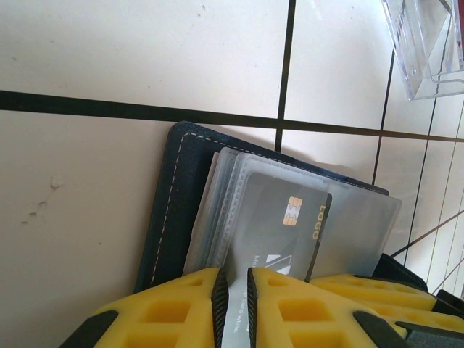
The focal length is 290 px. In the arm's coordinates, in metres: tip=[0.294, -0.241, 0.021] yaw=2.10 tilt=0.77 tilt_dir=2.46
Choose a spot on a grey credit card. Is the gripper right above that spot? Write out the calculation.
Grey credit card: at (279, 232)
Going straight down, the gripper lands at: (229, 276)
Offset right in the image: about 0.024 m
Offset up in the image: about 0.009 m
Image right, in the arm's axes = (cos(yaw), sin(yaw)) = (cos(2.10), sin(2.10)) = (-0.505, 0.863)
Image up, in the arm's axes = (-sin(yaw), cos(yaw)) = (-0.863, -0.505)
Move = offset right * image right + offset up * image up = 0.024 * (-0.505, 0.863) + 0.009 * (-0.863, -0.505) = (-0.020, 0.016) m
Goal = tip + move = (0.294, -0.241) + (-0.020, 0.016) = (0.274, -0.225) m
Distance to move = sqrt((-0.020)^2 + 0.016^2) = 0.026 m
Lined up (within 0.02 m)? 0.026 >= 0.02, so no
